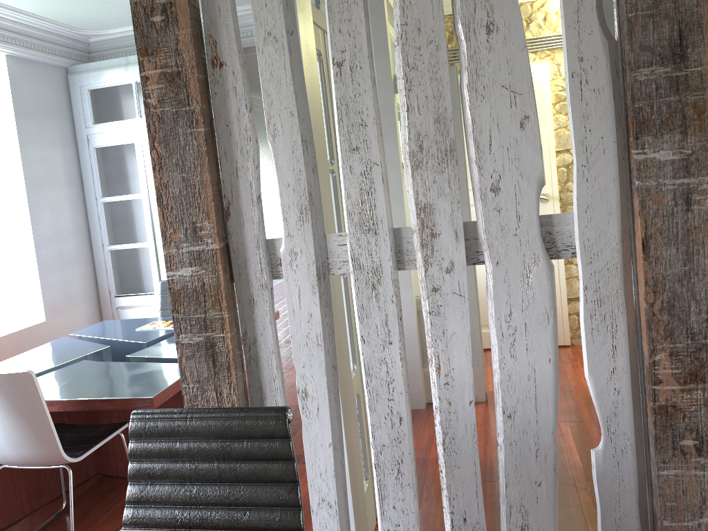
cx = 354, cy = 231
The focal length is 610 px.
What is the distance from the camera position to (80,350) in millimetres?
3845

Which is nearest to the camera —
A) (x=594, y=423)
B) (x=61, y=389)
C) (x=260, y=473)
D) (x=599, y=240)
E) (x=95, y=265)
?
(x=260, y=473)

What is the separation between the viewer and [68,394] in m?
2.95

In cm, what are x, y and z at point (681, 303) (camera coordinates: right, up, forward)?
(80, -18, 149)

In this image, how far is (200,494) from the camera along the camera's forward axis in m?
1.47

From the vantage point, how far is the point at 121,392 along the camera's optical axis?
9.49 feet

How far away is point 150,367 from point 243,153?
77.5 inches

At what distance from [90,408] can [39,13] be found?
3.15 meters

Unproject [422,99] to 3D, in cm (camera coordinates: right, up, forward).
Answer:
(18, 35, 161)

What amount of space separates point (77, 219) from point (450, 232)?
4.60 m

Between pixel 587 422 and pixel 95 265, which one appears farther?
pixel 95 265

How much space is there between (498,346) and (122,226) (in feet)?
16.2

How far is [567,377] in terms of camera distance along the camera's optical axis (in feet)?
14.1

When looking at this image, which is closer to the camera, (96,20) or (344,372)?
(344,372)

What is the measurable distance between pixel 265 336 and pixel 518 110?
0.94 m

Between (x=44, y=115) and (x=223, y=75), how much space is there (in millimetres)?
4041

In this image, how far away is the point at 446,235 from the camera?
64.4 inches

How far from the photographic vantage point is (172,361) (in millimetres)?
3427

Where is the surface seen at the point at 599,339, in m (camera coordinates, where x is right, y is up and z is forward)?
(0.63, -0.28, 1.58)

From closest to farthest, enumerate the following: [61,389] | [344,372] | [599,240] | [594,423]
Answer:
[599,240]
[344,372]
[61,389]
[594,423]

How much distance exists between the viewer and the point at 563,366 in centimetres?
455

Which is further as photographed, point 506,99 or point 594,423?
point 594,423

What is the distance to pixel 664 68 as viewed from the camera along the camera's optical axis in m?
1.44
